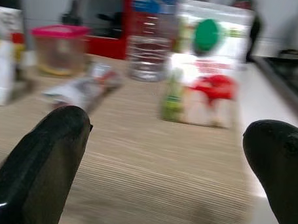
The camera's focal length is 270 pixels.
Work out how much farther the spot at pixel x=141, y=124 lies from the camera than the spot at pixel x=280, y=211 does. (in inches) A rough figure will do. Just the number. 7
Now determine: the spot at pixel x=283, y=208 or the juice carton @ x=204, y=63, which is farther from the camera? juice carton @ x=204, y=63
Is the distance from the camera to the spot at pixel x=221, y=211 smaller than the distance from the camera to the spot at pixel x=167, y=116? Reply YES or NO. YES
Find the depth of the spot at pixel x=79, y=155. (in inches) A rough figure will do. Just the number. 4
